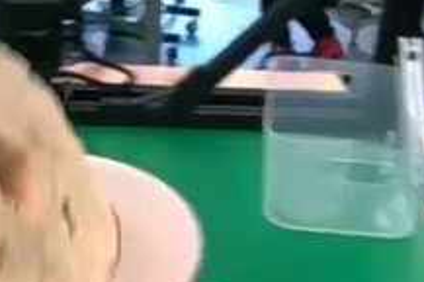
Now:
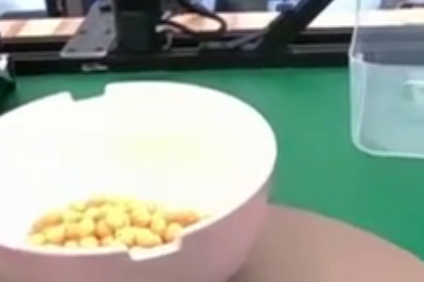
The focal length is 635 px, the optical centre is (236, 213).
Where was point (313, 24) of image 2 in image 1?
[220, 84]
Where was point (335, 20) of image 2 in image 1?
[240, 81]
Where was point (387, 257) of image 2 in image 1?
out of view
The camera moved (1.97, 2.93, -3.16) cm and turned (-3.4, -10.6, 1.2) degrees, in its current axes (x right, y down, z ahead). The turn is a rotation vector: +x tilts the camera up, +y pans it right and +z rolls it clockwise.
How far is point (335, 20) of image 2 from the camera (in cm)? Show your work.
In image 1: (240, 81)
Lens distortion: small
Without the rotation = (240, 81) rotated by (3.4, 10.6, -1.2) degrees = (357, 37)
Parallax in x = 357 - 335 = 22 px
Pixels from centre = 357 - 236 = 121 px
Depth = (focal length * move right - pixels from centre * move ahead) / parallax = (635 * 1.97 - 121 * (-3.16)) / 22 = (1250.95 - (-382.36)) / 22 = 1633.31 / 22 = 74.2 cm
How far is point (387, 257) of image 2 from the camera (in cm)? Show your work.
In image 1: out of view, so can't triangulate
Estimated depth ≈ 41.8 cm
